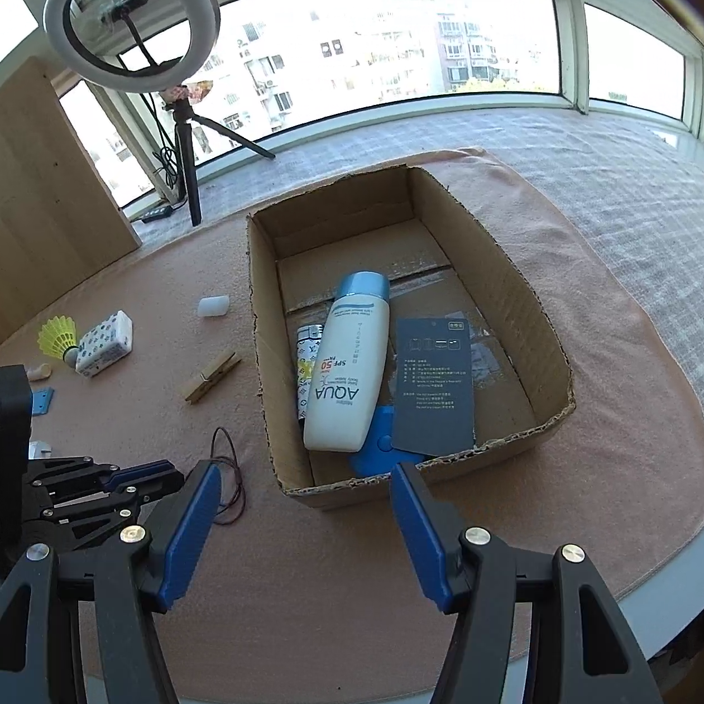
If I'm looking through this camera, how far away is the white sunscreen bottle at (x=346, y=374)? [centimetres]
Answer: Close to 20.8 centimetres.
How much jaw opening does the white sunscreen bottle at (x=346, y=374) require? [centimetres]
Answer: Around 4.3 centimetres, I'd say.
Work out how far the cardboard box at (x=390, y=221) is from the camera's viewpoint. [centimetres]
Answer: 31.2 centimetres or so.
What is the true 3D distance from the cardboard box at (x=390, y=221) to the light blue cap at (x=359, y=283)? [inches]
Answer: 4.5 inches or so.
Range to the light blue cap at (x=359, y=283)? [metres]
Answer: Looks like 0.252 metres.
